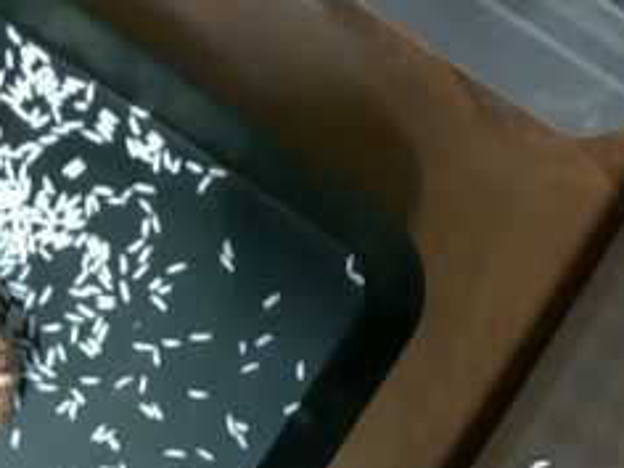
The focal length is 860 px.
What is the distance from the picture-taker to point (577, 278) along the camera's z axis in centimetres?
29.8

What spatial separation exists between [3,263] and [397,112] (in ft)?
0.447

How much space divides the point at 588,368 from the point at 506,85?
0.329 feet

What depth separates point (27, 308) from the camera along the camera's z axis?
0.889 feet

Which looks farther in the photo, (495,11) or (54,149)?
(54,149)

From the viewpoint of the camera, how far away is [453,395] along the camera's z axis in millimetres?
291

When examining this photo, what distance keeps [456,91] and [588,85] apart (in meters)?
0.061

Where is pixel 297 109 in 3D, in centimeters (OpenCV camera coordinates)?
(-0.5, -4.0, 28.9)

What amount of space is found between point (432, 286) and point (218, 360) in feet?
0.251

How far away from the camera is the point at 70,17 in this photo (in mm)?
271

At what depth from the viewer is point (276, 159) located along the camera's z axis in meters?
0.279

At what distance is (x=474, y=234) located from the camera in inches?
11.59

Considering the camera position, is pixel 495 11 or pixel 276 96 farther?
pixel 276 96

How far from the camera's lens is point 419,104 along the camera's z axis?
0.294 m

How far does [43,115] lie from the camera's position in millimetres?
275

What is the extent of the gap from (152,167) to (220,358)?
0.065 metres

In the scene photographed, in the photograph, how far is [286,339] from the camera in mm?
282

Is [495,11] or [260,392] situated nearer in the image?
[495,11]

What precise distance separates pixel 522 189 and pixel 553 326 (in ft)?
0.161

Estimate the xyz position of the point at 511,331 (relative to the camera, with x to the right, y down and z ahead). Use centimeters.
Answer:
(6.9, 3.4, 29.5)

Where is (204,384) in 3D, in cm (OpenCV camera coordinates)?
(-3.5, 4.9, 27.7)
